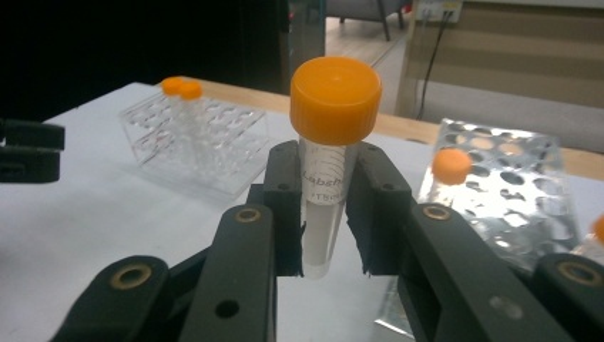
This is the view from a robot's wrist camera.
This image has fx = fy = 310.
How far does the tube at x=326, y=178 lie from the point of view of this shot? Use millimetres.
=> approx. 79 mm
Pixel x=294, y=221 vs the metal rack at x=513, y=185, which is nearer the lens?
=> pixel x=294, y=221
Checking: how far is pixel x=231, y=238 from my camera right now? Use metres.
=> approx. 0.064 m
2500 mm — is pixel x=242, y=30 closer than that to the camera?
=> yes
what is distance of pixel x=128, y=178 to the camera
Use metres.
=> approx. 0.378 m
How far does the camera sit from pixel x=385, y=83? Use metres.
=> approx. 2.289 m
